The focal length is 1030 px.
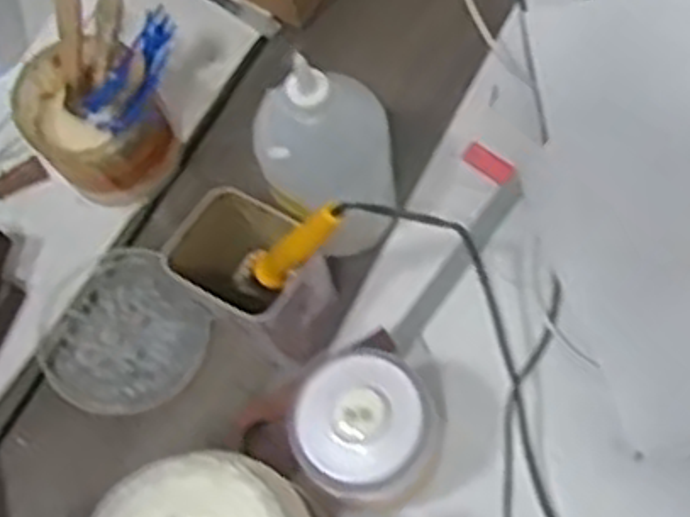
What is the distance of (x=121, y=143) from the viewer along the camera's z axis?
680mm

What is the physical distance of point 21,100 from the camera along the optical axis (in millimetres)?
691

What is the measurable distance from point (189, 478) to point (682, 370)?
0.317m

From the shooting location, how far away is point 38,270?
0.725 m

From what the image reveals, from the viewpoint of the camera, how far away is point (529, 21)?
0.731m

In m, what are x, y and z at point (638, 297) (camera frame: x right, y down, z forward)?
(0.194, 0.026, 0.670)

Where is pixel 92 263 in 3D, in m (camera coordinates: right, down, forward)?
(-0.167, 0.002, 0.725)

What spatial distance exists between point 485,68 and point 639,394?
0.837 feet

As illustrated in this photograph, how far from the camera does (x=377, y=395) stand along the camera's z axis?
551mm

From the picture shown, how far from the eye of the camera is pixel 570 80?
69.1 centimetres

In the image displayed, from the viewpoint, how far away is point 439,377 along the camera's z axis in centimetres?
68.1

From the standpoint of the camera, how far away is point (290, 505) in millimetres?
546

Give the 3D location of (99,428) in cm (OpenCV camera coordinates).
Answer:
(-15.6, 10.8, 70.8)

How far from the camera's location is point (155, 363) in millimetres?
705
